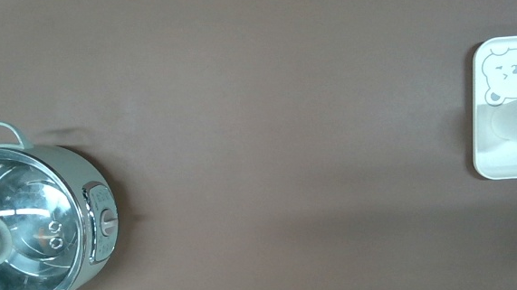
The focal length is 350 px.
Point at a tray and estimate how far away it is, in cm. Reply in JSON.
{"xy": [493, 110], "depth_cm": 55.4}
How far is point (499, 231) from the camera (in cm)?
57.4
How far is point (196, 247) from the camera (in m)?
0.60
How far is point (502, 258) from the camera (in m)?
0.58
